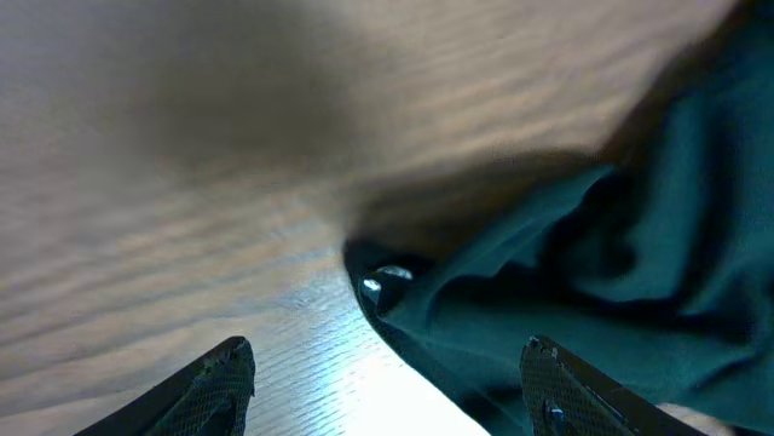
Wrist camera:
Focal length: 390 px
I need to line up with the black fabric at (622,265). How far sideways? right: 111 mm
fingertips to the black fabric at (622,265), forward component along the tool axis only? 86 mm
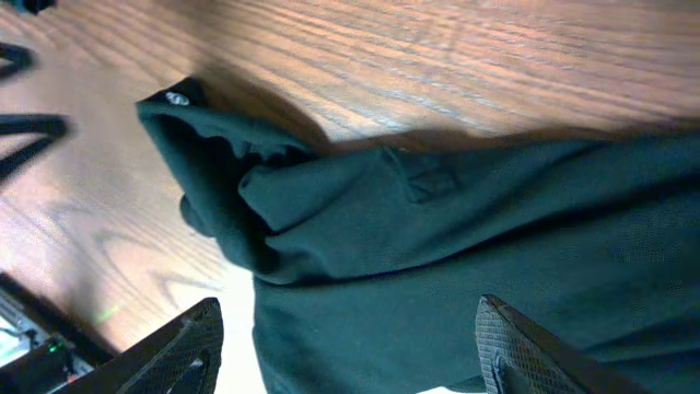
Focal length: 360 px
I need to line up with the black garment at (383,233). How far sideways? right: 22 mm
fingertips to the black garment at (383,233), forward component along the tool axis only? 121 mm
